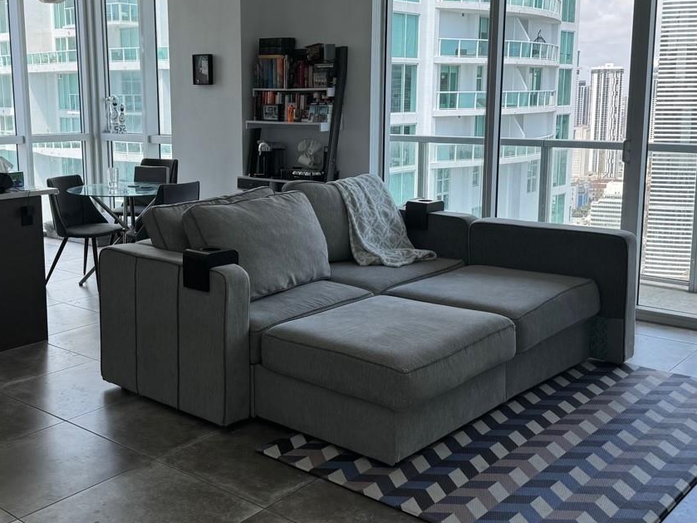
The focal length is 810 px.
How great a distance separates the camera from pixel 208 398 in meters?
3.39

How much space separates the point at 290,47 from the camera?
620 centimetres

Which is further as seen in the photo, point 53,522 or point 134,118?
point 134,118

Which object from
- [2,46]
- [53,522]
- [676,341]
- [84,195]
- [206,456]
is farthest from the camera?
[2,46]

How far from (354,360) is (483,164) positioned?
2960 millimetres

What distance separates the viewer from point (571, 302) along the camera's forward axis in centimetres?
395

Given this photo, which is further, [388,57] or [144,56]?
[144,56]

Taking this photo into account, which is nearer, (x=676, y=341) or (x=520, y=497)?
(x=520, y=497)

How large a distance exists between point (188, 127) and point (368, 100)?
5.56ft

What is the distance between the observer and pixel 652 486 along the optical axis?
303 cm

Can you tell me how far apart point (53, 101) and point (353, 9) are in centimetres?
350

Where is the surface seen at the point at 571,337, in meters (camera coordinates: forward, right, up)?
(4.15, 1.09, -0.37)

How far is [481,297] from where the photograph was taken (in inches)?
148

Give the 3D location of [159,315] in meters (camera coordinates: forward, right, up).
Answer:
(3.51, -0.83, -0.24)

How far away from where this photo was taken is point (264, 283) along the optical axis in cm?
368

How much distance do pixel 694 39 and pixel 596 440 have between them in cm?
265

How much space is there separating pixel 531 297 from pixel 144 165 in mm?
3664

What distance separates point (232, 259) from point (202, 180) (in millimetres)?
3569

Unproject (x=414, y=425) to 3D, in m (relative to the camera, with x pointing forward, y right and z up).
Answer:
(3.13, 0.24, -0.61)

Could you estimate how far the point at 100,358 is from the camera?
394 centimetres

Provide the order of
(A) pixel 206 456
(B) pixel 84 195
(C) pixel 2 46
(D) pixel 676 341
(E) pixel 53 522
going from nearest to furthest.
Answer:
1. (E) pixel 53 522
2. (A) pixel 206 456
3. (D) pixel 676 341
4. (B) pixel 84 195
5. (C) pixel 2 46

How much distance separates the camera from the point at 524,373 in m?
3.81

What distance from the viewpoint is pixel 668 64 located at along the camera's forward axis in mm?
4942
